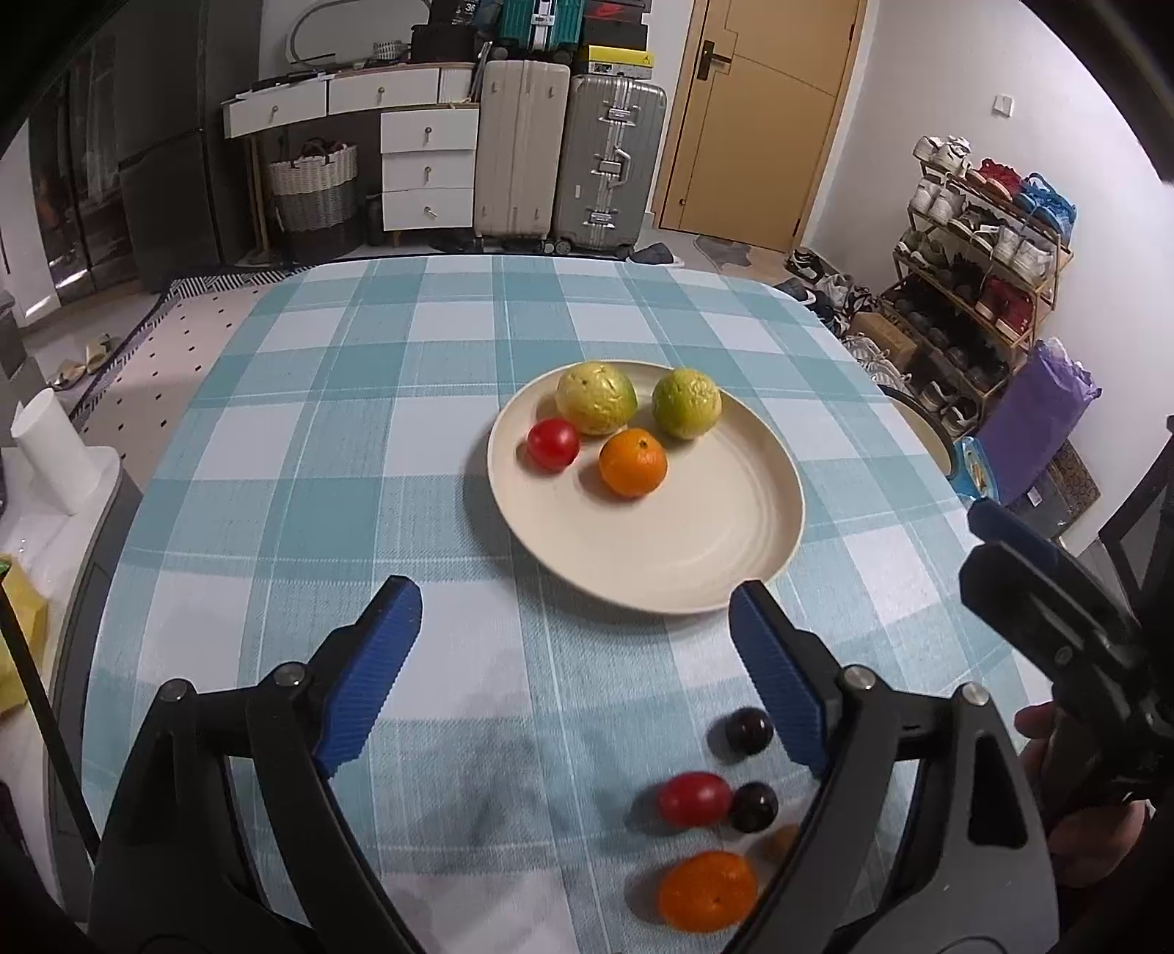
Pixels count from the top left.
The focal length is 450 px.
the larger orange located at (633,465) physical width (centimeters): 4.6
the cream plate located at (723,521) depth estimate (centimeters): 32.0
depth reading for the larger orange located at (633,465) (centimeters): 30.4
